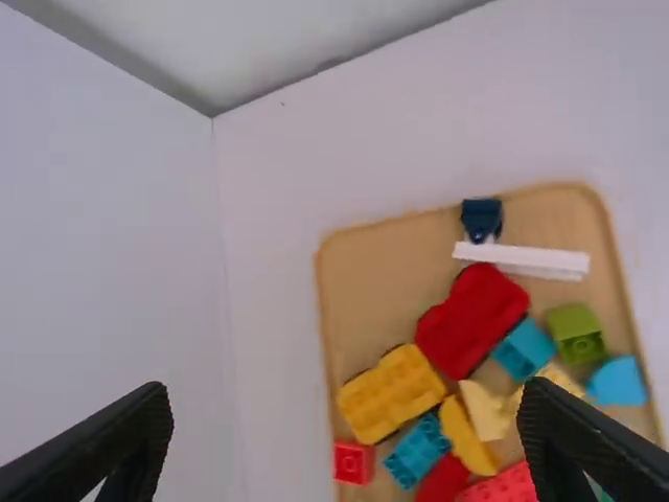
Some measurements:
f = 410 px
The gripper needs to line up with the lego blocks at (392, 394); what side-to-side move does that take in cm? Just the number. Count right as positive.
+4.2
With 41 cm more along my pointing direction, would I still be short of the lego blocks at (392, 394)? Write 1 for yes and 0 for no.
0
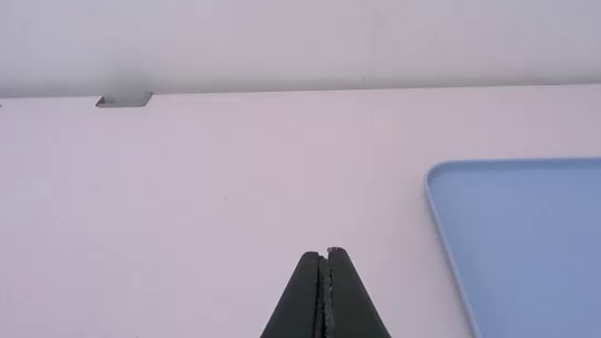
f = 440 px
The gripper needs to line up with the blue tray at (553, 254); what side-to-side move does that take in cm? Just the number. Positive means right.
+17.9
With 25 cm more along my pointing direction, would I still be short of the blue tray at (553, 254)? Write 1 for yes and 0 for no.
0
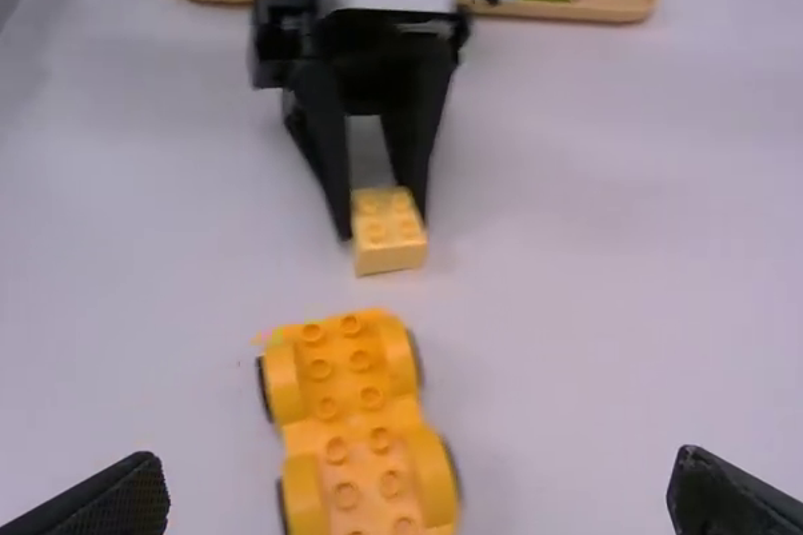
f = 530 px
The gripper needs to line up with the yellow block at (387, 232); what side-to-side move does that take in cm? Just the number. Count right as positive.
-1.3
With 10 cm more along my pointing direction, would I still be short of the yellow block at (387, 232)? Write 1 for yes and 0 for no.
1
